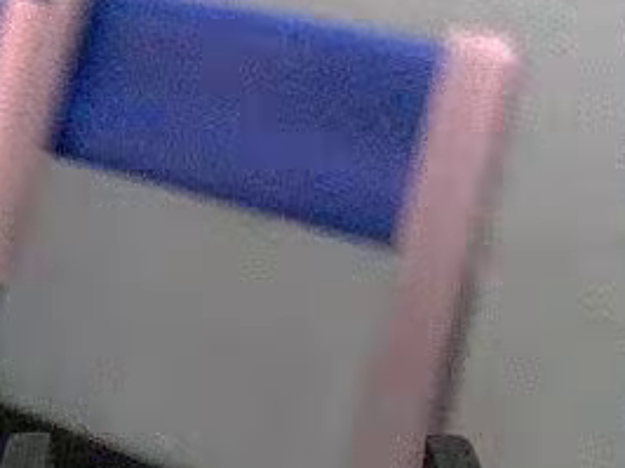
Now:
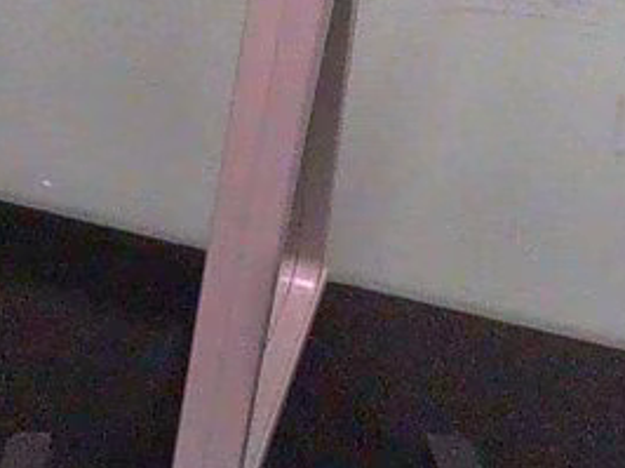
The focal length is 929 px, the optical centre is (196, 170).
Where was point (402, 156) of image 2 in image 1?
[505, 453]
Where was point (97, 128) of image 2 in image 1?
[219, 394]
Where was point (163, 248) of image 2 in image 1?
out of view
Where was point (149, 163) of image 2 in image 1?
[264, 432]
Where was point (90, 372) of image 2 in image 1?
out of view
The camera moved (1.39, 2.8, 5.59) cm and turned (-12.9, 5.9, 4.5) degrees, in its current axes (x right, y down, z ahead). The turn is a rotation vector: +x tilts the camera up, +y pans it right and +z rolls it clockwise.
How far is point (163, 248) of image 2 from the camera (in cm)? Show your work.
Same point in image 1: out of view, so can't triangulate
Depth by eye ≈ 45.6 cm
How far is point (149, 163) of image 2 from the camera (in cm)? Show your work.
Same point in image 1: (264, 432)
Lens distortion: small
With the camera's turn undone = (264, 432) rotated by (12.9, -5.9, -4.5) degrees = (179, 214)
Parallax in y = 214 - 163 = 51 px
Pixels from centre = 214 - 170 = 44 px
Depth = (focal length * move down - pixels from centre * move ahead) / parallax = (929 * 2.8 - 44 * 5.59) / 51 = (2601.2 - 245.96) / 51 = 2355.24 / 51 = 46.2 cm
